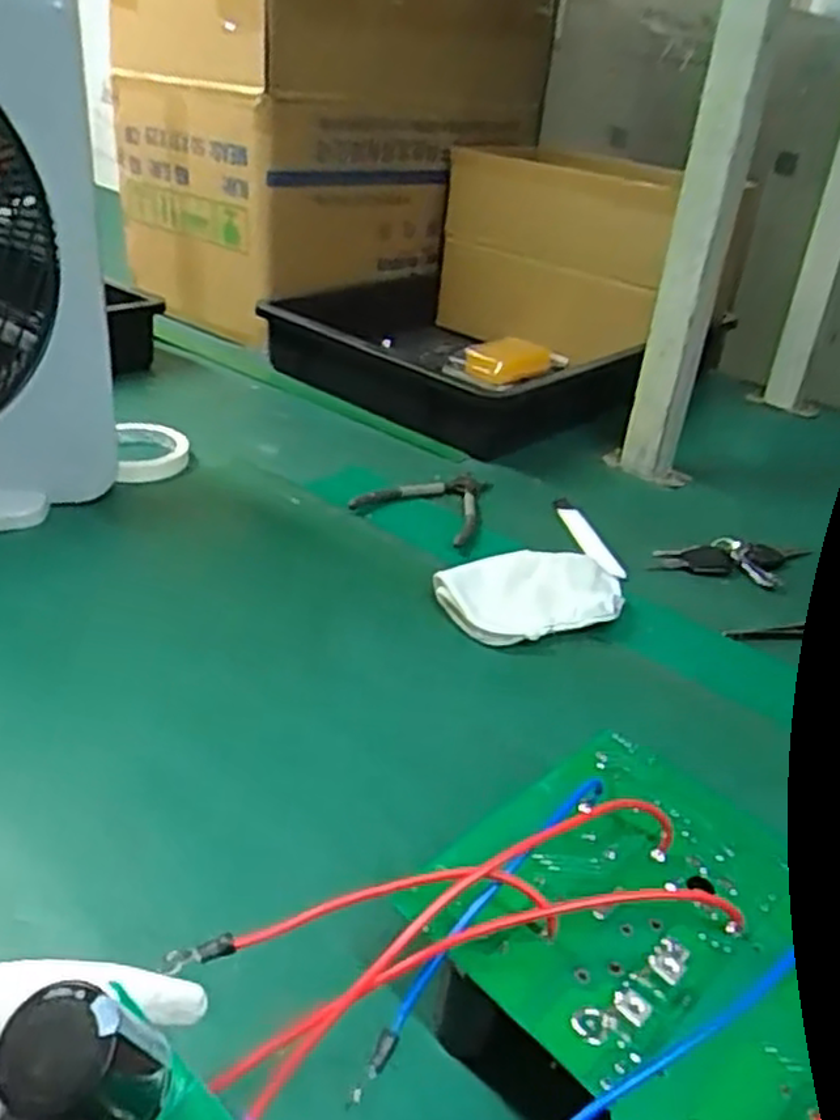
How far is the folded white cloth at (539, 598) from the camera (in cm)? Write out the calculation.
Edge pixels: (448, 617), (614, 576)
Real size parallel to the image plane ≈ 12.5 cm
Size in pixels = √((614 - 448)² + (617 - 576)²) = 171 px
Focal length ≈ 870 px
Depth = focal length × real size / size in pixels = 870 × 12.5 / 171 = 63.6 cm
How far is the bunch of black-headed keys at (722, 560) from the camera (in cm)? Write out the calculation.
Edge pixels: (654, 566), (810, 552)
Real size parallel to the image plane ≈ 13.1 cm
Size in pixels = √((810 - 654)² + (566 - 552)²) = 157 px
Depth = focal length × real size / size in pixels = 870 × 13.1 / 157 = 72.6 cm
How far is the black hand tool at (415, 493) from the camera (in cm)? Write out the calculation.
Edge pixels: (351, 499), (473, 541)
Real size parallel to the image plane ≈ 11.4 cm
Size in pixels = √((473 - 351)² + (541 - 499)²) = 129 px
Depth = focal length × real size / size in pixels = 870 × 11.4 / 129 = 76.9 cm
